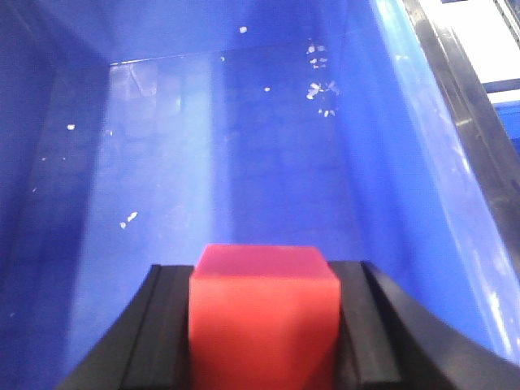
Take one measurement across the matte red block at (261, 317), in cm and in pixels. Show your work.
Actual size ≈ 3.3 cm
Endpoints: (189, 317), (339, 317)
Apparent size = 339 - 189 = 150 px
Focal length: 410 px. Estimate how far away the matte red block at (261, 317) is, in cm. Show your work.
Distance = focal length × actual size / apparent size = 410 × 3.3 / 150 = 9.0 cm
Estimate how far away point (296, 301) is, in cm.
8.9
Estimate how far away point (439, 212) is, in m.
0.178
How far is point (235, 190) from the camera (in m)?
0.378
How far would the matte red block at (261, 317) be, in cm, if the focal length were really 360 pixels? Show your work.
Distance = focal length × actual size / apparent size = 360 × 3.3 / 150 = 7.9 cm
